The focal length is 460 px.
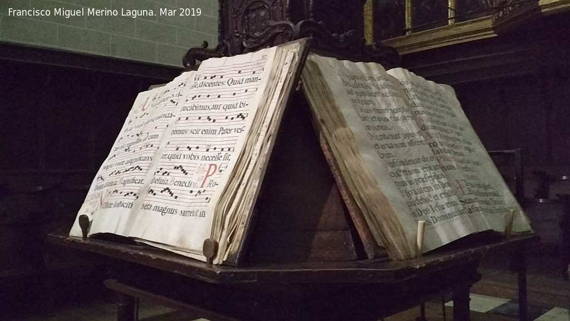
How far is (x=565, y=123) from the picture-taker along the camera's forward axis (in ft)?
16.1

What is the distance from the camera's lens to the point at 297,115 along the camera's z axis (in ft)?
3.51

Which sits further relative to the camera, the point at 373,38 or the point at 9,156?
the point at 373,38

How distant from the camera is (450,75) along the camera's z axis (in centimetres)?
548

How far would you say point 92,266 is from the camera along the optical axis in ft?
12.4

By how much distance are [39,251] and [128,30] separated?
213 centimetres

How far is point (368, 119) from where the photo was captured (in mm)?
1040

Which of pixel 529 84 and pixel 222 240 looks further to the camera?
pixel 529 84

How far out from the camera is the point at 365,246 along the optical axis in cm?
87

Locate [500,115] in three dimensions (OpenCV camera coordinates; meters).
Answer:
(2.45, -0.52, 5.29)

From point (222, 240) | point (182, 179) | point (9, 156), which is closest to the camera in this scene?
point (222, 240)

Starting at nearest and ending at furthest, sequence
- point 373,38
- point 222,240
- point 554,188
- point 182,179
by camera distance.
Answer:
point 222,240, point 182,179, point 554,188, point 373,38

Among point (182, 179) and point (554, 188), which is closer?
point (182, 179)

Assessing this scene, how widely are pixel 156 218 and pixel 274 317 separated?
314mm

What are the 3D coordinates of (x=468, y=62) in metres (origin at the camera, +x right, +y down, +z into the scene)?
(2.10, -1.12, 5.30)

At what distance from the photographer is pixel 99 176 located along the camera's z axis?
4.26 ft

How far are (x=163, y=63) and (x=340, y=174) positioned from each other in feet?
13.3

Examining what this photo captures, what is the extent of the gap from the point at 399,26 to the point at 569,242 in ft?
10.2

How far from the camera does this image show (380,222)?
884 millimetres

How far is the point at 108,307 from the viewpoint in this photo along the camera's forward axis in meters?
3.54

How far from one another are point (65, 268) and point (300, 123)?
3200 mm

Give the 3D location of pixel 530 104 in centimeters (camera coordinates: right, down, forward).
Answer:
(271, -62, 513)

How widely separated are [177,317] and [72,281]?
1.25 m
